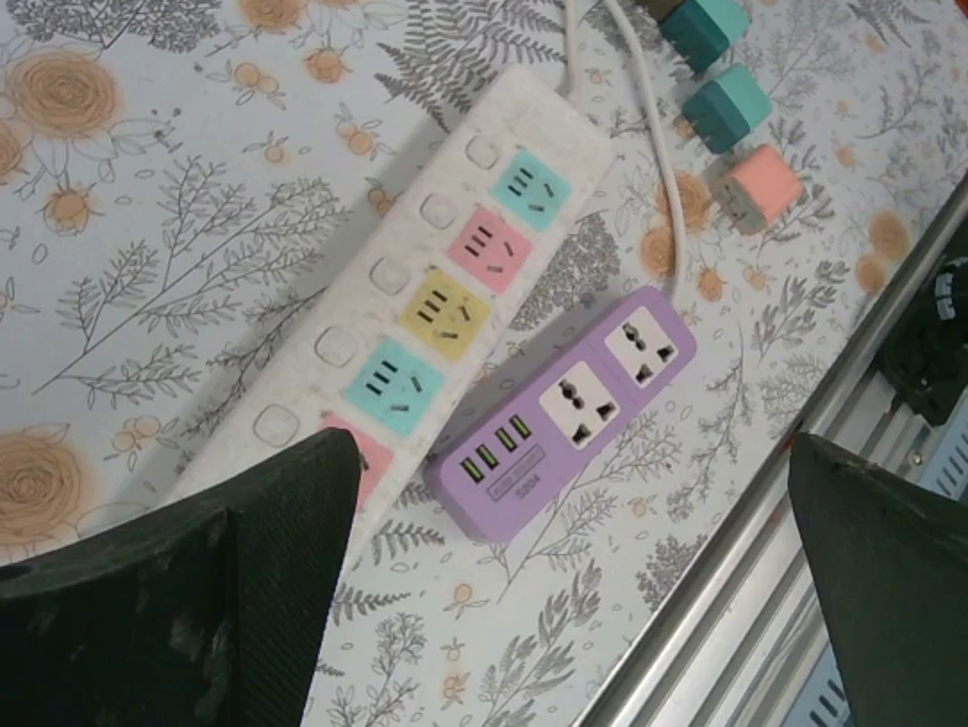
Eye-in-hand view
Which way could the white power strip at <386, 354> slide in the image and risk hitting the teal plug at <708, 24>, left or right?
right
If this photo were rotated 90 degrees clockwise, would the white power strip at <386, 354> be below or above the teal plug at <708, 24>?
above
To drag a selection box from the center of the white power strip at <386, 354> to the center of the teal plug at <708, 24> in top-origin pixel coordinates, would the y displacement be negative or positive?
negative
If the photo is trimmed a little at a time from the top, which of the teal plug at <708, 24> or the purple power strip at <542, 436> gets cut off first?
the teal plug
